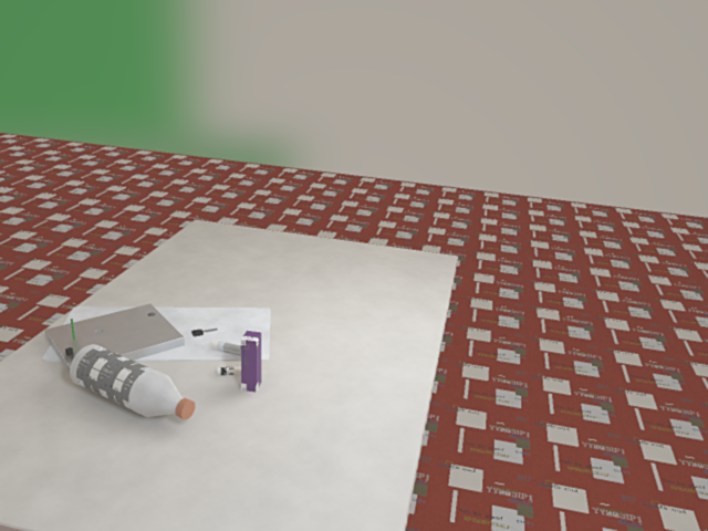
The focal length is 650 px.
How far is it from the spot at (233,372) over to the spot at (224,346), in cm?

7.5 cm.

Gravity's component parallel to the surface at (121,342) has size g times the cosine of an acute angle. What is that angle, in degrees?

90 deg.

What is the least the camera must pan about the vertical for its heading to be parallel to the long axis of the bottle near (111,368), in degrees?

62 deg.

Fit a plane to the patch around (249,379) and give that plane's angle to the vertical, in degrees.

0 deg.

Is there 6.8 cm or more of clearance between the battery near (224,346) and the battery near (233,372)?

No.

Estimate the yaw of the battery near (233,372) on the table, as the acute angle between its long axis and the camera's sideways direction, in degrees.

8 deg.

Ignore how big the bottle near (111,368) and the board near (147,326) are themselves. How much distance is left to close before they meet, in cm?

1.0 cm.

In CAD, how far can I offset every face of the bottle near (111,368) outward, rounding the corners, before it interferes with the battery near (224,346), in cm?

15.5 cm.

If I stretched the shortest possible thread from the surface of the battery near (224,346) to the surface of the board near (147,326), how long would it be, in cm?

5.4 cm.

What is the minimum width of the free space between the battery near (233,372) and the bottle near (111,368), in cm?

10.1 cm.

